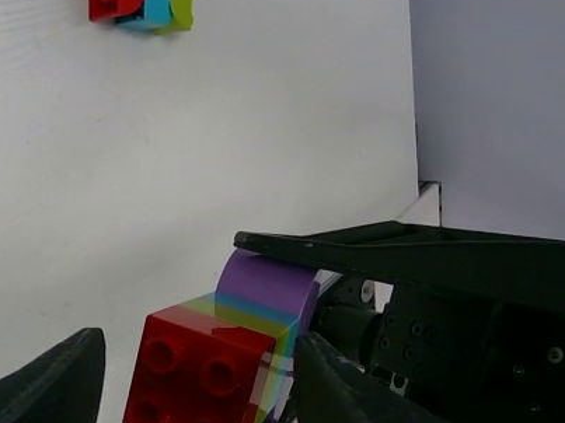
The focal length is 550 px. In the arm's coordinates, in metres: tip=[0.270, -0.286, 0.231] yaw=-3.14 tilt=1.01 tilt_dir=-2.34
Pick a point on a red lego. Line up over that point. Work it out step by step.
Red lego: at (201, 369)
Going straight down, the gripper lands at: (195, 341)
Error right in the image ≈ -0.011 m
Error up in the image ≈ -0.002 m
Image right, in the arm's axes = (cos(yaw), sin(yaw)) = (cos(-3.14), sin(-3.14)) = (-1.000, -0.002)
Image up, in the arm's axes = (-sin(yaw), cos(yaw)) = (0.002, -1.000)
Move = error right × image right + error up × image up = -0.011 × (-1.000, -0.002) + (-0.002) × (0.002, -1.000) = (0.011, 0.002) m
New position = tip + move = (0.270, -0.286) + (0.011, 0.002) = (0.281, -0.284) m
Length of the move = √(0.011² + 0.002²) = 0.011 m
Lined up already (within 0.02 m)? 0.011 < 0.02, so yes
